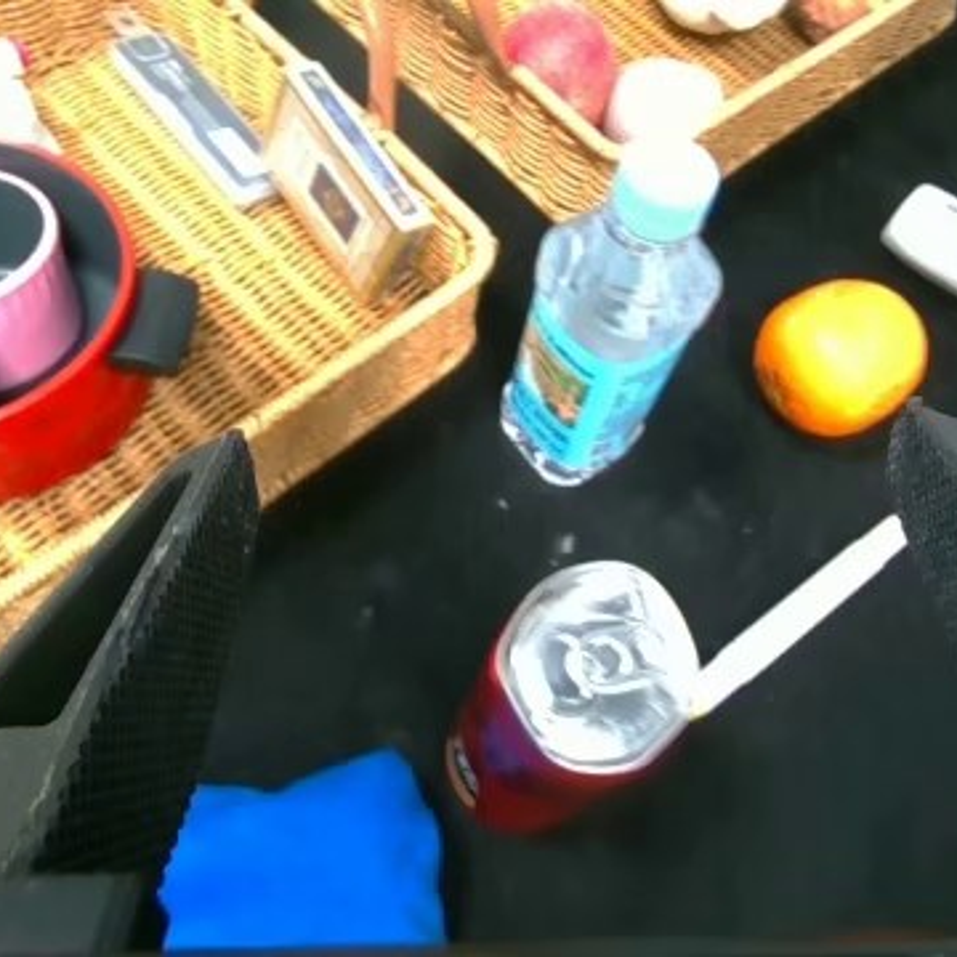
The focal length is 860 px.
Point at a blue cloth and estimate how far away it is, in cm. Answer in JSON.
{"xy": [301, 867], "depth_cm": 27.9}
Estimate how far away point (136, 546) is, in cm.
9.6
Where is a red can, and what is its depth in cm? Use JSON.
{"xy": [575, 716], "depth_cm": 21.3}
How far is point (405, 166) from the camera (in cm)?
39.4
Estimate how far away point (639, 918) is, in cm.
32.9
